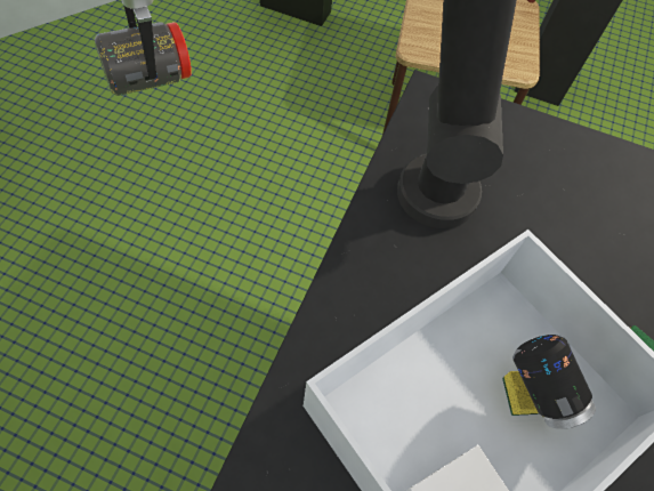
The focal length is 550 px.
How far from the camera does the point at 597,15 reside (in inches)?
75.29

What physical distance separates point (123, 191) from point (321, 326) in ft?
4.313

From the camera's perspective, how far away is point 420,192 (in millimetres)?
938

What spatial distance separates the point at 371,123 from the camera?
214.5 centimetres

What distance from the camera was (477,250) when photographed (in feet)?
3.046

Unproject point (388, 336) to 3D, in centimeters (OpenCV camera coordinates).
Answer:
(8.3, 12.2, 73.4)

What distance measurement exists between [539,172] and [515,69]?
79.1 cm

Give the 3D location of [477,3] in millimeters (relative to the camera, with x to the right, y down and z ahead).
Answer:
(166, -266, 609)

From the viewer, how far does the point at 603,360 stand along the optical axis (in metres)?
0.805

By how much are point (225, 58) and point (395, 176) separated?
1.532 meters

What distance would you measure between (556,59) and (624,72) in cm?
51.5

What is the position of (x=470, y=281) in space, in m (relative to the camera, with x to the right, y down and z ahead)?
(0.210, 0.053, 0.802)

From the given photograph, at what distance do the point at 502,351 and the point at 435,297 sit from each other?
6.99 inches

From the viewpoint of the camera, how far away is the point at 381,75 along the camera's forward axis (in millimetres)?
2284

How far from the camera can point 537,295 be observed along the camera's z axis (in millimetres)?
858

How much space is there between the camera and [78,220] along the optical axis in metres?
1.831

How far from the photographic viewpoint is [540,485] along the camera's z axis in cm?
74.2

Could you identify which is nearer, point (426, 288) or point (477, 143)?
point (477, 143)

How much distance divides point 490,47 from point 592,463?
22.35 inches
